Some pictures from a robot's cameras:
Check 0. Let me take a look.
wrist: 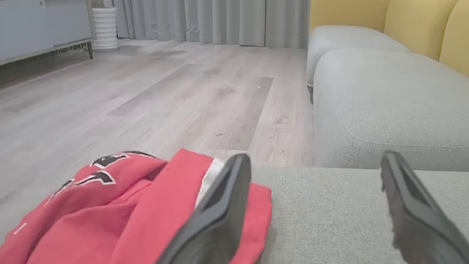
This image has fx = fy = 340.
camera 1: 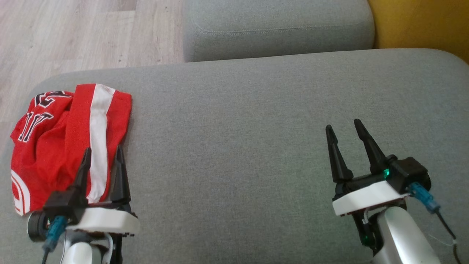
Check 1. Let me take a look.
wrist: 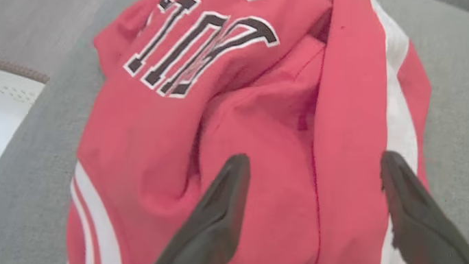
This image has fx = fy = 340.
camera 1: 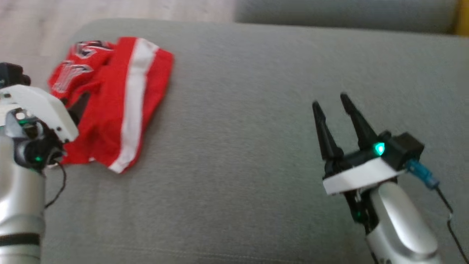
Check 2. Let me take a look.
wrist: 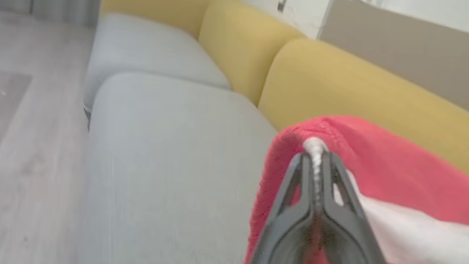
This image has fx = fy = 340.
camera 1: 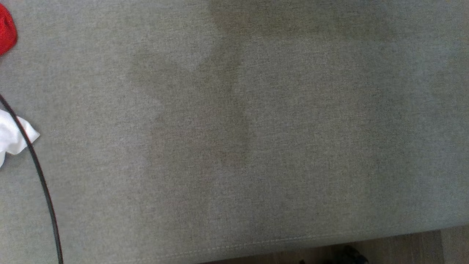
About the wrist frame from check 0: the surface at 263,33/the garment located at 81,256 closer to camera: the garment located at 81,256
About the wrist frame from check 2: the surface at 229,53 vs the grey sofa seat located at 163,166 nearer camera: the grey sofa seat located at 163,166
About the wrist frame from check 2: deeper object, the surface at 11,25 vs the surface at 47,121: the surface at 11,25
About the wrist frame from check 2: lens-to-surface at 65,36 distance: 2.78 m
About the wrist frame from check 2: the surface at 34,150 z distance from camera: 1.36 m
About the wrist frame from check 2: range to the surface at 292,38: 1.47 m
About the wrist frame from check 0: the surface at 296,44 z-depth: 3.72 m
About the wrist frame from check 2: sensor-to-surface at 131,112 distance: 1.01 m
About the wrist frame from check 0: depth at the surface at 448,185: 0.40 m
